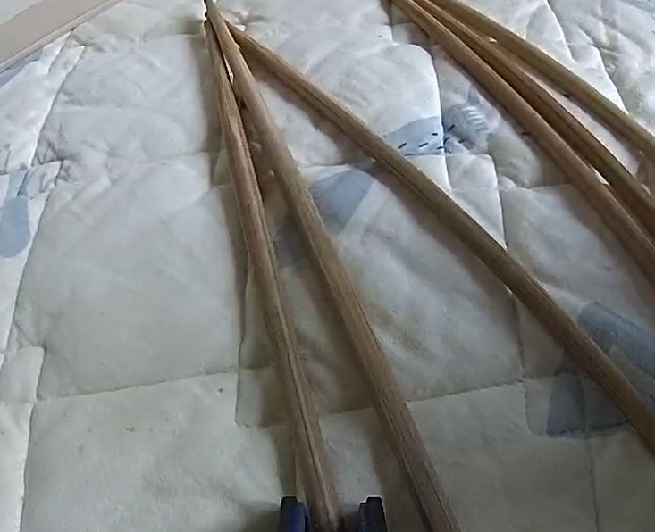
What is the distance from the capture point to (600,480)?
0.118 metres

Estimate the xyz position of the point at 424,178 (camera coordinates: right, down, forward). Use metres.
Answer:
(0.029, -0.027, 0.164)

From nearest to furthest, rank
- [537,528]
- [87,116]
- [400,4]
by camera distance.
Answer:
1. [537,528]
2. [87,116]
3. [400,4]

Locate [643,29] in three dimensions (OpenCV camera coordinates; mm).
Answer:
(150, -123, 219)

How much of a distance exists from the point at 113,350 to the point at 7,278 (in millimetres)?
52

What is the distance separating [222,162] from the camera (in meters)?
0.177

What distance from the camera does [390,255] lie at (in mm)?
154

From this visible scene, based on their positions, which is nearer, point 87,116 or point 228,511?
point 228,511

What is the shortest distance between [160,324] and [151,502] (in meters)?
0.049

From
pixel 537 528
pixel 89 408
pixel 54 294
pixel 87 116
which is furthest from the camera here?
pixel 87 116

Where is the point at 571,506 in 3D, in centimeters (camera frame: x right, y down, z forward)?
(6.0, 5.6, 11.5)

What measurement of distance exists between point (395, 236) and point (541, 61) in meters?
0.107

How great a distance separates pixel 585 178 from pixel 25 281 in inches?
7.14

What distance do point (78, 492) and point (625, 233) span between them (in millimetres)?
173

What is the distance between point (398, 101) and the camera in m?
0.188

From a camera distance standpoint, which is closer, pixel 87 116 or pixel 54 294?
pixel 54 294

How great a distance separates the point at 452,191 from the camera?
0.167 meters

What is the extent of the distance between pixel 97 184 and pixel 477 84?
0.139 metres

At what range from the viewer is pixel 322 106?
18.5cm

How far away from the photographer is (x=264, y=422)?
0.131 m

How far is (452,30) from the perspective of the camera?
210 millimetres

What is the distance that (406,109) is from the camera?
0.186m

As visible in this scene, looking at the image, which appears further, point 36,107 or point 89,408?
point 36,107
